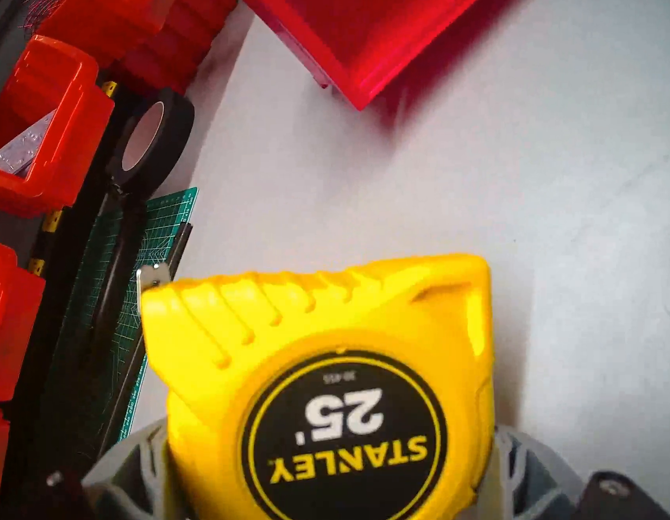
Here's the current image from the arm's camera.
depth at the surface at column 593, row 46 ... 150 mm.
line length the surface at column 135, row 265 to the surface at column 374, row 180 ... 252 mm.
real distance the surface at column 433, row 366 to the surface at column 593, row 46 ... 161 mm.
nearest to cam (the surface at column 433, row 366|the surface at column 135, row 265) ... The surface at column 433, row 366.
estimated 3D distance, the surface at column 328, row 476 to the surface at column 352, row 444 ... 9 mm.
